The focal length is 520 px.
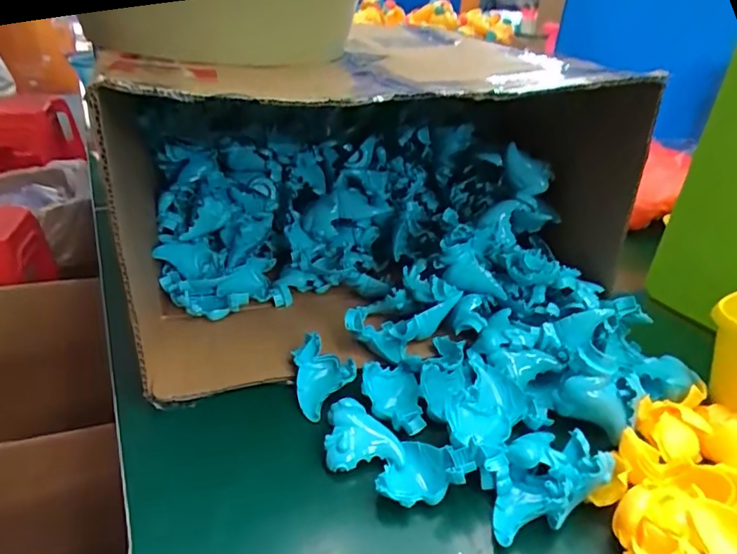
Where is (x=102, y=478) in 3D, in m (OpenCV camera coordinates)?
(-0.398, 0.301, 0.784)

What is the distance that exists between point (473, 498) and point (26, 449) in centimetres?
67.0

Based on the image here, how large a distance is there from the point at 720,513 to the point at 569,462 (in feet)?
0.30

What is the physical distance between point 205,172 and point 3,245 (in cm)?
81.8

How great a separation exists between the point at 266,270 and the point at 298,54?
9.02 inches

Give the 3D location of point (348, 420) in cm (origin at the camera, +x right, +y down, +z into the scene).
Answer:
(-1.5, 10.8, 39.5)

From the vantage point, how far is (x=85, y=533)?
32.13 inches

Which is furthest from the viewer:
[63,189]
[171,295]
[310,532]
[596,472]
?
[63,189]

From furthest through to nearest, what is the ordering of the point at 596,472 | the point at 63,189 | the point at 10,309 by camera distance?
the point at 63,189 → the point at 10,309 → the point at 596,472

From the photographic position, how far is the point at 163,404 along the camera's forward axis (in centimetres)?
43.2

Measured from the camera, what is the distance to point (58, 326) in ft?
3.72

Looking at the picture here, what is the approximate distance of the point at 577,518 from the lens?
35.4cm

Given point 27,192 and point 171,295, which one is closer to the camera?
point 171,295

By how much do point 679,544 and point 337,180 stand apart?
18.52 inches

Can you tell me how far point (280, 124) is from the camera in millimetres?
617

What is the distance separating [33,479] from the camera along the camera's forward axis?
2.485ft

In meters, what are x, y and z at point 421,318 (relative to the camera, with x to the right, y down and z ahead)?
(0.050, 0.039, 0.490)

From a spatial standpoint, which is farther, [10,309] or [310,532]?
[10,309]

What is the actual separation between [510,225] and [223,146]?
33.9 centimetres

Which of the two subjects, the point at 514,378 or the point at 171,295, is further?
the point at 171,295

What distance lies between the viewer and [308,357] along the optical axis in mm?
460

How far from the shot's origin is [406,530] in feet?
1.17

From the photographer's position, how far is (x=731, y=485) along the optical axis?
325mm
